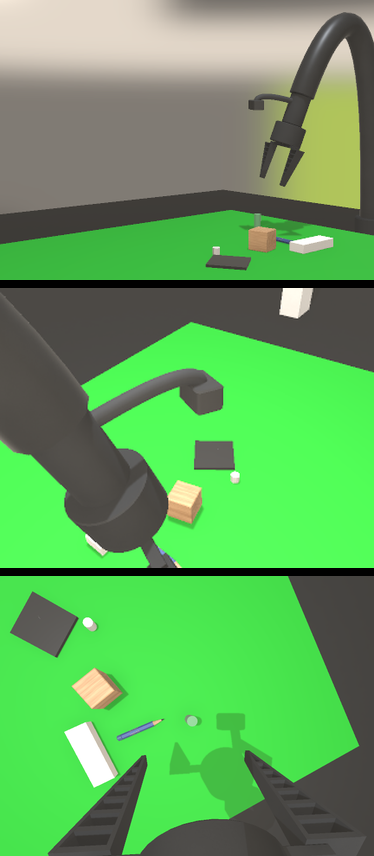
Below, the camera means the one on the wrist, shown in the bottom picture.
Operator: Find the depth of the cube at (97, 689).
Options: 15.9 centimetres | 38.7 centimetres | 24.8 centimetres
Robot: 24.8 centimetres
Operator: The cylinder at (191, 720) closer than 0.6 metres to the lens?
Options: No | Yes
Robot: Yes
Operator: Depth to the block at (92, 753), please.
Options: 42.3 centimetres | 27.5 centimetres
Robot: 27.5 centimetres
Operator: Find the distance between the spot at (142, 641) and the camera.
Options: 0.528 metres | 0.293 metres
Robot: 0.293 metres
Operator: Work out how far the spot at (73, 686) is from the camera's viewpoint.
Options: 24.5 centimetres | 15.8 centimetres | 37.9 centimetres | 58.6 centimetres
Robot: 24.5 centimetres
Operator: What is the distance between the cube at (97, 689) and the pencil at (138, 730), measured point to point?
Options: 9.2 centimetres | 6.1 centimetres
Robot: 9.2 centimetres
